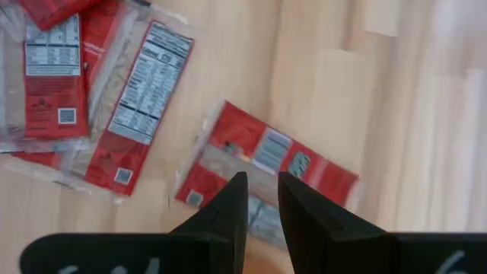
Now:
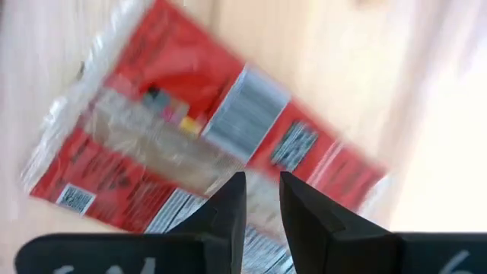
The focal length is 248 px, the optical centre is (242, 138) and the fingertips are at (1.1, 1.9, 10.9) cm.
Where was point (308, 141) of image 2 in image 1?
[305, 161]
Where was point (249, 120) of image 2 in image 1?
[273, 153]
